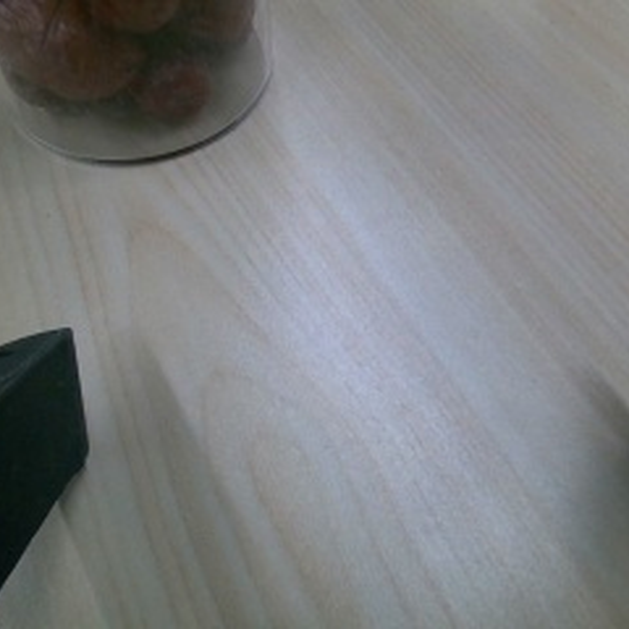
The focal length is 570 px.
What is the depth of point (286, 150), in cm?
12.7
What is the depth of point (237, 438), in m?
0.097
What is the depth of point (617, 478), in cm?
9.4
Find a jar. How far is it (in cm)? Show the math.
Pixel: (134, 74)
Opposite edges: (3, 81), (266, 81)
Size in the image = 266 - 3 = 263 px
Real size ≈ 5.5 cm
Depth = focal length * real size / size in the image = 570 * 5.5 / 263 = 11.9 cm
